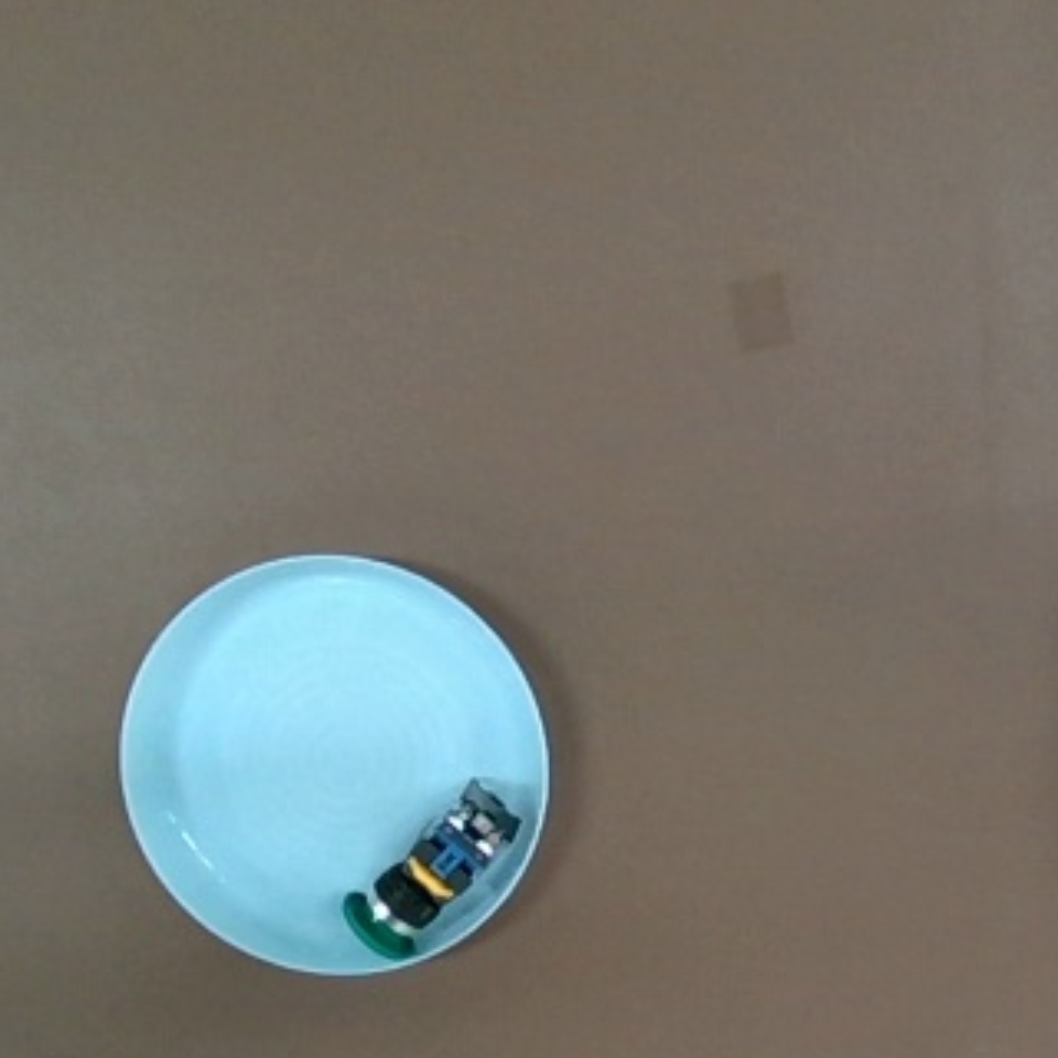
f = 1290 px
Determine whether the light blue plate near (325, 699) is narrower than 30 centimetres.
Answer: Yes.
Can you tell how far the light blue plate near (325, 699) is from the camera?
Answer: Roughly 56.2 centimetres.
